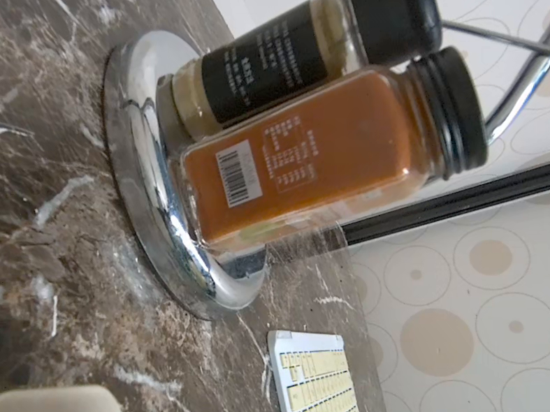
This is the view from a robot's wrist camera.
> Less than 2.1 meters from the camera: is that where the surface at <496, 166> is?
yes
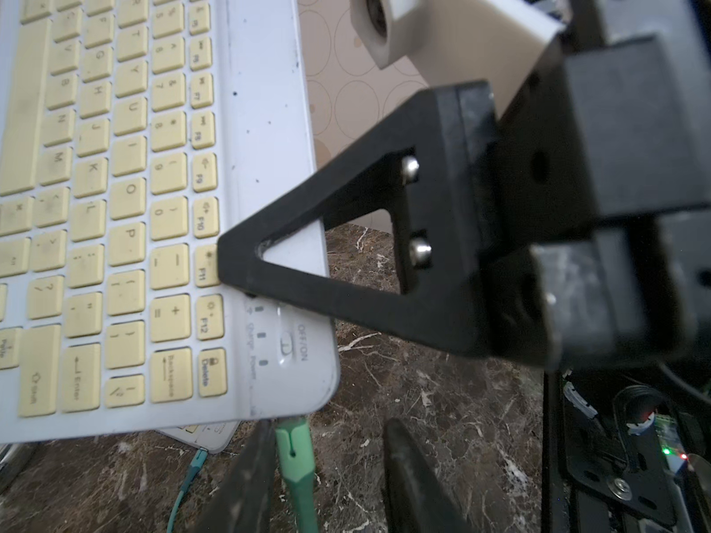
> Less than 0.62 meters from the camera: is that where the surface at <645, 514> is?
yes
